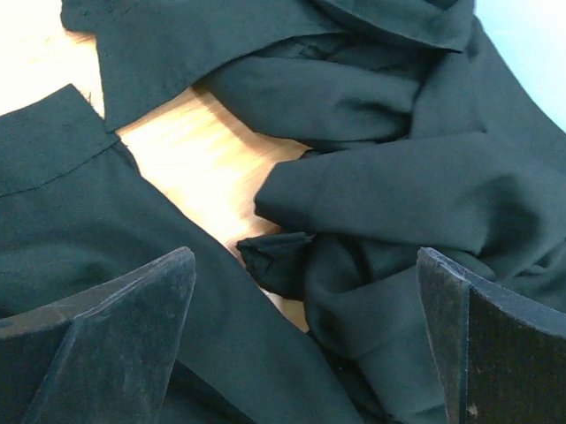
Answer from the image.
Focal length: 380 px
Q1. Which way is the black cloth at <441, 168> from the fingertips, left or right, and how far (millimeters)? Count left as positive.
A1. -62

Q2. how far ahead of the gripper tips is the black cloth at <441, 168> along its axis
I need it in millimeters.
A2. 46

